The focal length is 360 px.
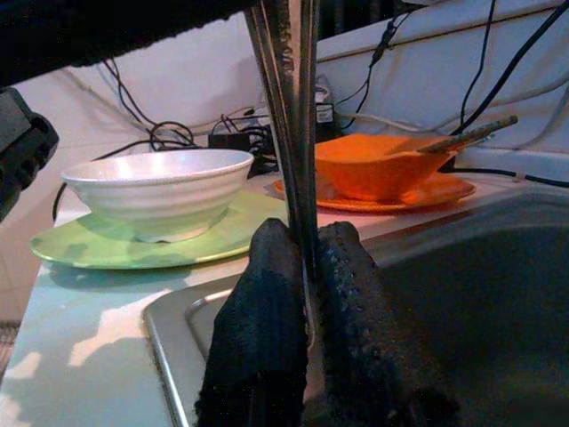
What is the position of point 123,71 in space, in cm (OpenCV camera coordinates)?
(-32.8, -28.1, 72.3)

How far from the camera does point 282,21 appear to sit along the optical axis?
0.08 m

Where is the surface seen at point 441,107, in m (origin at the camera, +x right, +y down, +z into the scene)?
(0.231, -0.151, 0.524)

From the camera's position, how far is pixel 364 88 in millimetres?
669

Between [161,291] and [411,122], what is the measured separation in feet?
1.59

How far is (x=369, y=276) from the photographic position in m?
0.07

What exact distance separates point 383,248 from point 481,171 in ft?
0.86

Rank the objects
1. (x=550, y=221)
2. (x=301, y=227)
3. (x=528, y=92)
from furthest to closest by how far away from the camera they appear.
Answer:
(x=528, y=92), (x=550, y=221), (x=301, y=227)

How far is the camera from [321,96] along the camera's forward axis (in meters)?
0.72

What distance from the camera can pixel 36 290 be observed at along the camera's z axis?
26.7 cm

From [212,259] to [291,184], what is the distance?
19.2cm

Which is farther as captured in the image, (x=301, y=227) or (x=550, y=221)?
(x=550, y=221)

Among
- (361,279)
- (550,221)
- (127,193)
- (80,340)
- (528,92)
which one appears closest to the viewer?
(361,279)

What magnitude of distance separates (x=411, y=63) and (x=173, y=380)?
561 millimetres

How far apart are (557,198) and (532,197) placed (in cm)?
2.2

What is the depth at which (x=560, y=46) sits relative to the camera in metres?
0.38

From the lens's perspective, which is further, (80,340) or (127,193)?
(127,193)

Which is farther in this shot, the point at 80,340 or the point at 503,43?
the point at 503,43

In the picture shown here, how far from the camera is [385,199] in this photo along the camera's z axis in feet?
1.31

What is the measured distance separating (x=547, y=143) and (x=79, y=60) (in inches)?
20.13

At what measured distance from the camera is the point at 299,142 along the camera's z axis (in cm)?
8.7

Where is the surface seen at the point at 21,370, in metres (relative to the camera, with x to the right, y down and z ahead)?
(-0.137, 0.084, 0.185)

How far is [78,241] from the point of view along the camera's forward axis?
0.32 meters
